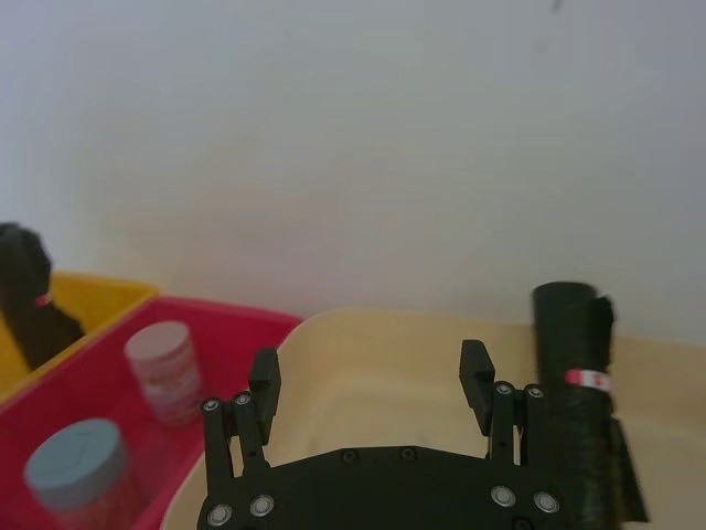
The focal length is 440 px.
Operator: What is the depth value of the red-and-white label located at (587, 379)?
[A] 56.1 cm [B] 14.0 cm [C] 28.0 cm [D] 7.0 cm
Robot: [C] 28.0 cm
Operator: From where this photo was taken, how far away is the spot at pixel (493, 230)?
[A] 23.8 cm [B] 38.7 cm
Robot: [B] 38.7 cm
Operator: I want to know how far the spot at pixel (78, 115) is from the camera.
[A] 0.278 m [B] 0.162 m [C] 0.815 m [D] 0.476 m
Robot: [D] 0.476 m
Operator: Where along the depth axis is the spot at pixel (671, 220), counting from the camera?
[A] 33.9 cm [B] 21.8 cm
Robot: [A] 33.9 cm
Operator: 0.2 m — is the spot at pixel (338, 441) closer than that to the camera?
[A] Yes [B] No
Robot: [B] No
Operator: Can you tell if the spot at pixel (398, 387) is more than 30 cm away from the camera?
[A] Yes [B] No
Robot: [A] Yes
